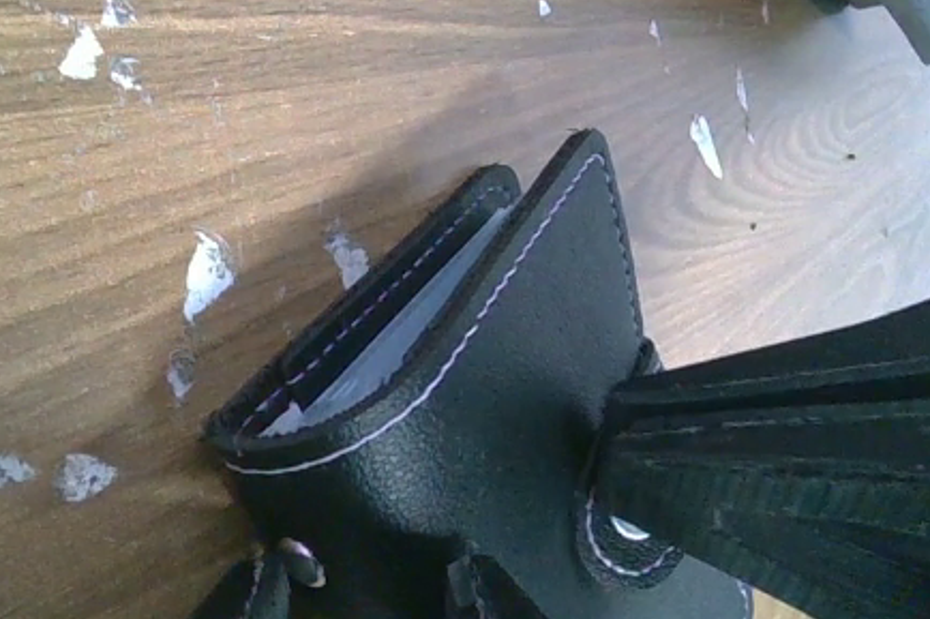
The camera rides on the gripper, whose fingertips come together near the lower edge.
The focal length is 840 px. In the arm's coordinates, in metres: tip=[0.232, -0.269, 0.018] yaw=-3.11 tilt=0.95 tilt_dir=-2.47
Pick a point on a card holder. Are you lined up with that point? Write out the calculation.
Card holder: pixel (500, 365)
Spot straight below the gripper: (363, 612)
Offset right in the picture ~ 0.015 m
Offset up in the picture ~ 0.028 m
Picture right, in the arm's axes = (cos(yaw), sin(yaw)) = (cos(-3.11), sin(-3.11)) = (-1.000, -0.032)
Picture up, in the arm's axes = (-sin(yaw), cos(yaw)) = (0.032, -1.000)
Move = offset right * picture right + offset up * picture up = 0.015 * (-1.000, -0.032) + 0.028 * (0.032, -1.000) = (-0.014, -0.028) m
Goal = tip + move = (0.232, -0.269) + (-0.014, -0.028) = (0.218, -0.297) m
Length of the move = sqrt((-0.014)**2 + (-0.028)**2) = 0.031 m
Lined up (within 0.02 m)? 0.031 >= 0.02, so no
